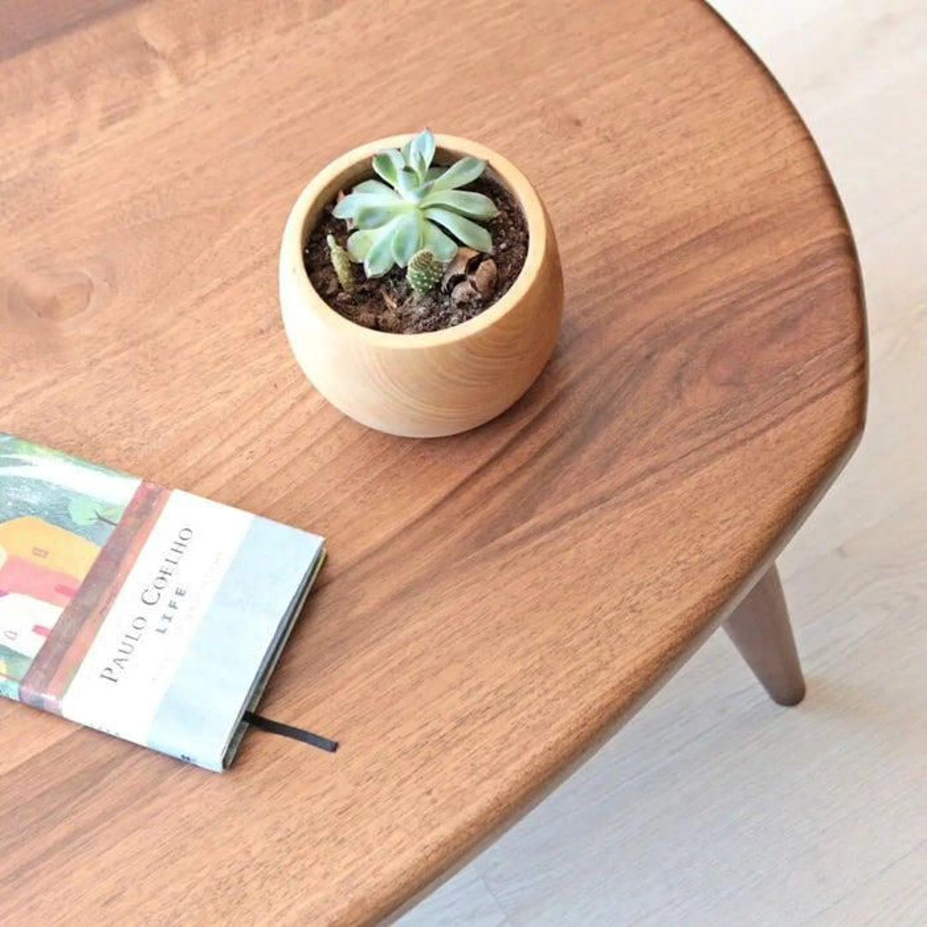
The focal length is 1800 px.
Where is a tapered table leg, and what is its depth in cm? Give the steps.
Location: (768, 640)
Opposite edges: (755, 585), (785, 703)
Apparent span = √((785 − 755)² + (703 − 585)²) = 122 px
Physical span ≈ 7.6 cm
Distance = focal length × physical span ÷ apparent span = 1800 × 7.6 ÷ 122 = 112.1 cm
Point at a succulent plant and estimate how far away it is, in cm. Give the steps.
Location: (415, 208)
Opposite edges: (347, 241), (485, 167)
Apparent span = √((485 − 347)² + (241 − 167)²) = 157 px
Physical span ≈ 6.8 cm
Distance = focal length × physical span ÷ apparent span = 1800 × 6.8 ÷ 157 = 78.0 cm
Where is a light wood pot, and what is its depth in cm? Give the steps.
Location: (436, 358)
Opposite edges: (280, 297), (555, 339)
Apparent span = √((555 − 280)² + (339 − 297)²) = 278 px
Physical span ≈ 12.4 cm
Distance = focal length × physical span ÷ apparent span = 1800 × 12.4 ÷ 278 = 80.3 cm
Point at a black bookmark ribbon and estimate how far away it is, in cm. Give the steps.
Location: (290, 731)
Opposite edges: (245, 717), (337, 747)
Apparent span = √((337 − 245)² + (747 − 717)²) = 97 px
Physical span ≈ 4.2 cm
Distance = focal length × physical span ÷ apparent span = 1800 × 4.2 ÷ 97 = 77.9 cm
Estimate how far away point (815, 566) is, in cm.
129.5
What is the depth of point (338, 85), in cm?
95.8
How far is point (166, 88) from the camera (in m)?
0.96
